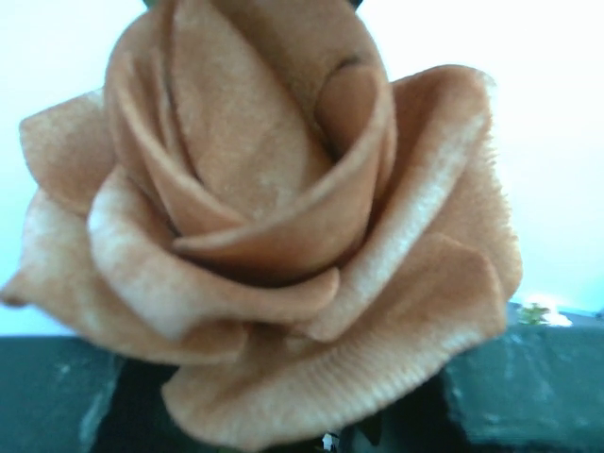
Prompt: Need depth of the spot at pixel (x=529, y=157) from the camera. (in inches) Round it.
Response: 30 in.

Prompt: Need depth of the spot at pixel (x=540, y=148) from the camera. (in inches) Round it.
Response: 30 in.

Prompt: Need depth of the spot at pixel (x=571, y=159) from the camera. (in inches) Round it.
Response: 30 in.

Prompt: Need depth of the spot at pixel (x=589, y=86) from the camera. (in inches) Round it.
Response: 27 in.

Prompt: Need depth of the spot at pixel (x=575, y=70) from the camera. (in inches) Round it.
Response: 26 in.

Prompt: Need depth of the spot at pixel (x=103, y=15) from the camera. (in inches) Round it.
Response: 18 in.

